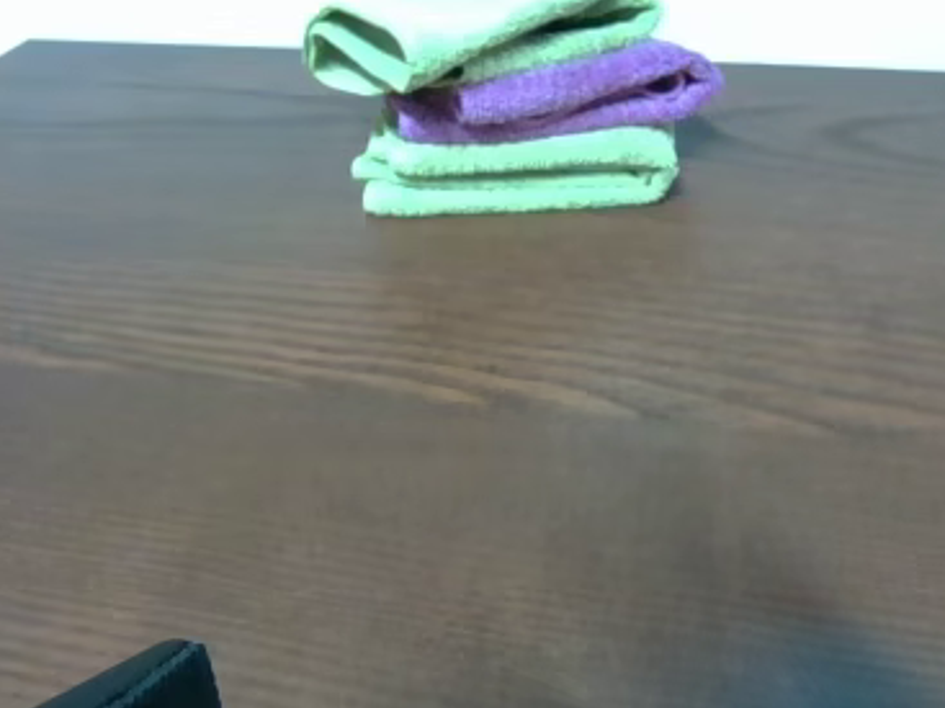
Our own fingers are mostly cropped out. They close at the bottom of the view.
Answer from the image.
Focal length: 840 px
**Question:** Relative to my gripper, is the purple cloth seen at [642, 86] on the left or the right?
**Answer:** Right

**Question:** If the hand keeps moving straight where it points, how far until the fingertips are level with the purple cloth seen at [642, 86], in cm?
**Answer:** About 37.3 cm

